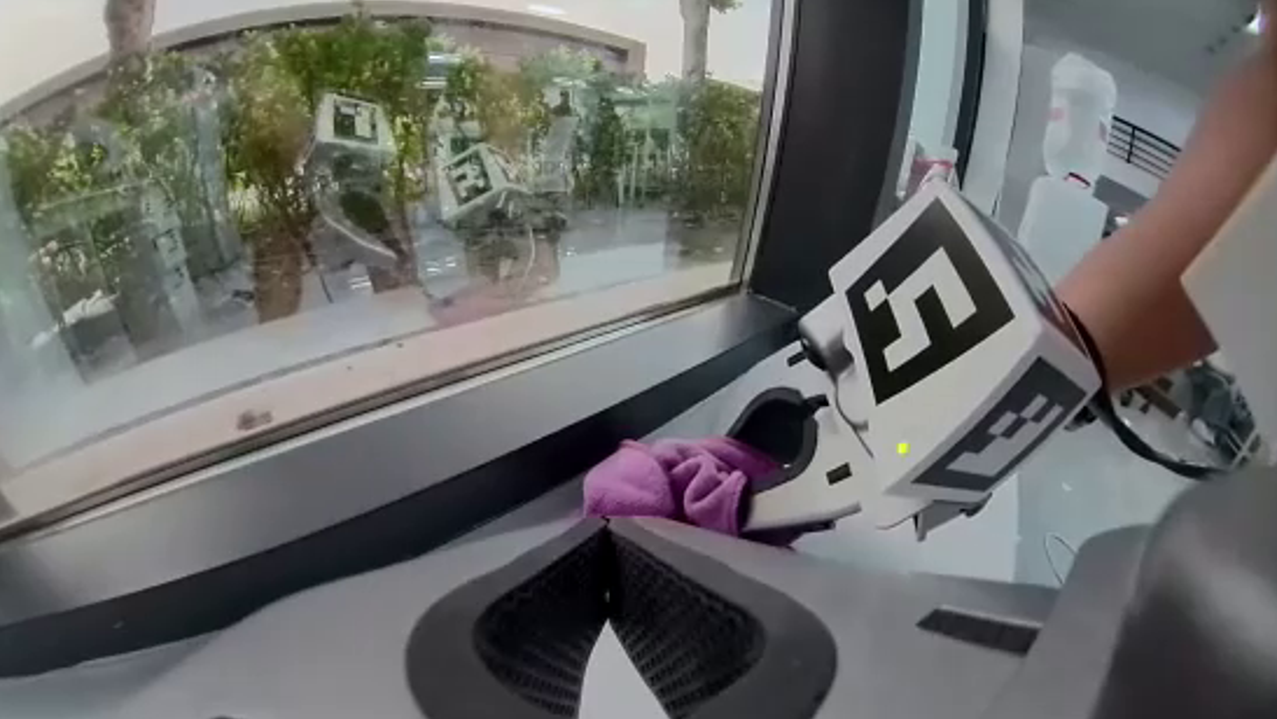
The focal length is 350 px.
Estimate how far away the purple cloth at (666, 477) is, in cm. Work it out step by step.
Real size ~ 7.9 cm
Endpoints: (593, 467), (746, 489)
Size in pixels = sqrt((746 - 593)**2 + (489 - 467)**2) = 155 px
Depth = focal length * real size / size in pixels = 350 * 7.9 / 155 = 17.8 cm
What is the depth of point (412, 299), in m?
0.212
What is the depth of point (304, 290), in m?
0.169
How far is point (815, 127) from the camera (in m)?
0.285
